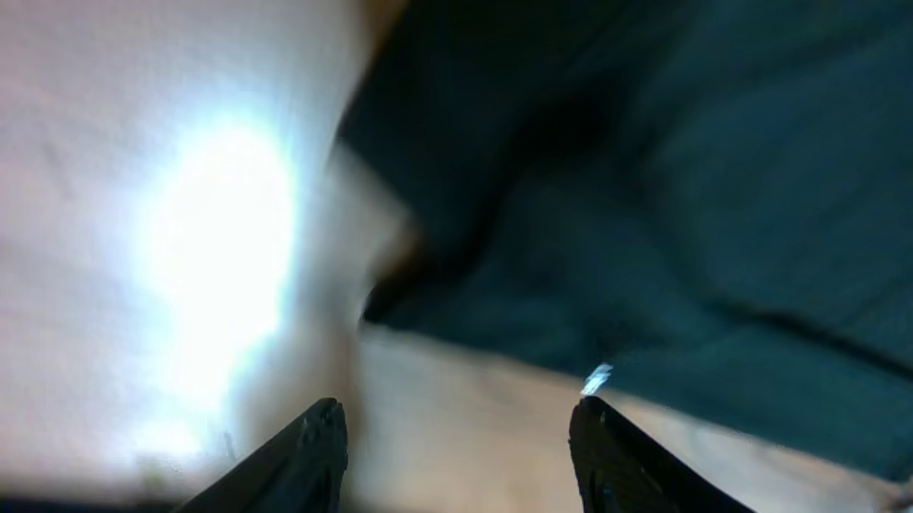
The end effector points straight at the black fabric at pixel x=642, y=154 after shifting 3.6 in to the right and 0.7 in up.
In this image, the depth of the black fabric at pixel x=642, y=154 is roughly 8.9 in.
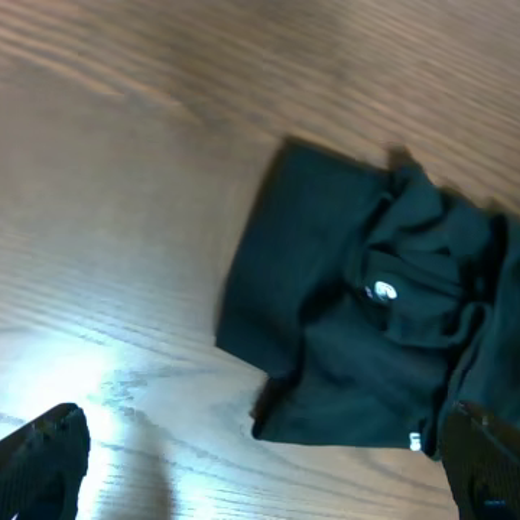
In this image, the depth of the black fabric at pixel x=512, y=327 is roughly 15.7 in.
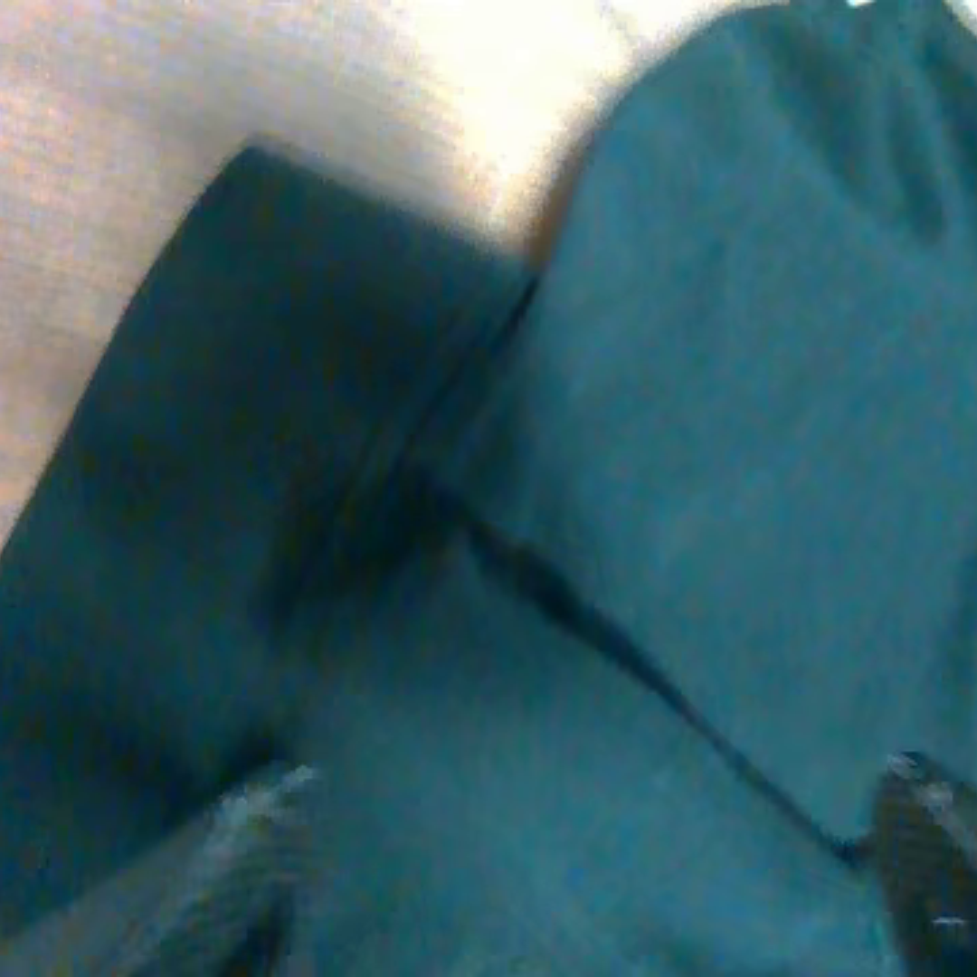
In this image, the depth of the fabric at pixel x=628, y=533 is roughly 9.6 in.
